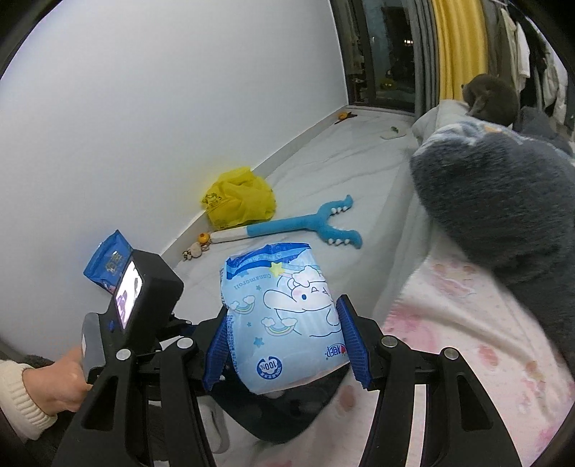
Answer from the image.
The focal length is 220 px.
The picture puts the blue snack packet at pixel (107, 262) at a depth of 58.9 cm.
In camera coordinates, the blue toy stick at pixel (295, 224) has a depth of 88.3 cm.
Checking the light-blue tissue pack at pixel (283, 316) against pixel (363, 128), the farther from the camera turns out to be pixel (363, 128).
